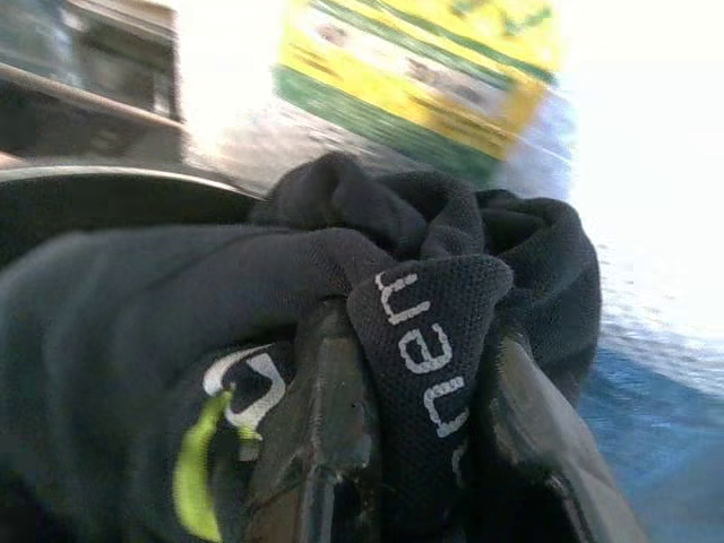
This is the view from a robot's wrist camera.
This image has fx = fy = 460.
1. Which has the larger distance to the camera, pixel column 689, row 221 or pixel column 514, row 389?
pixel column 689, row 221
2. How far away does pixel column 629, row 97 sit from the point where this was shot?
0.128 m
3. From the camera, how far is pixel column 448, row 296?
0.071 m
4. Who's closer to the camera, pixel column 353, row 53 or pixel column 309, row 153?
pixel column 353, row 53
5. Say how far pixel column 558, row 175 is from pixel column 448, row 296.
0.105 m
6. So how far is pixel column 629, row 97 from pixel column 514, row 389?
0.105 m
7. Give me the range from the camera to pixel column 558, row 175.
0.155 m
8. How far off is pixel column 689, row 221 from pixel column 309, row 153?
0.140 m
